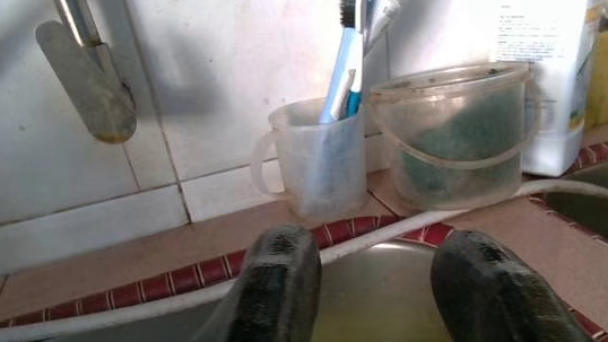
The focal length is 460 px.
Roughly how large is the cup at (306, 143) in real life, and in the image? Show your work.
True size ≈ 9.1 cm
Edge pixels: (304, 100), (311, 219)
Size in pixels = √((311 − 304)² + (219 − 100)²) = 119 px
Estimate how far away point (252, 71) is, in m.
0.339
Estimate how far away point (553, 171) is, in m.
0.371
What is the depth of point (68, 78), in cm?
23.4
